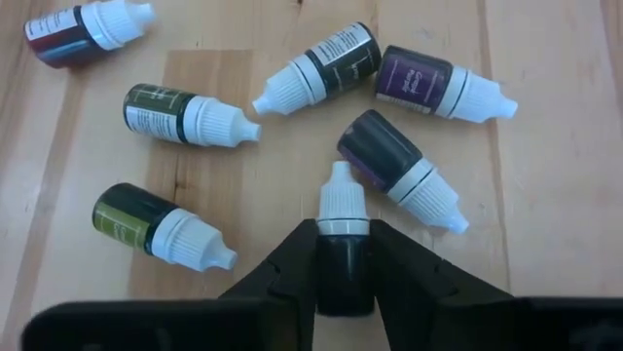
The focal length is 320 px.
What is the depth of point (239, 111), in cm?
11.3
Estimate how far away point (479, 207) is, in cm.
11.1
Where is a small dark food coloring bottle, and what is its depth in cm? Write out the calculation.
Position in the image: (141, 219)
Endpoints: (98, 200), (234, 262)
Apparent size = sqrt((234 - 98)^2 + (262 - 200)^2) = 149 px
Real size ≈ 4.9 cm
Depth = focal length * real size / apparent size = 320 * 4.9 / 149 = 10.5 cm
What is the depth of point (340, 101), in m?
0.124
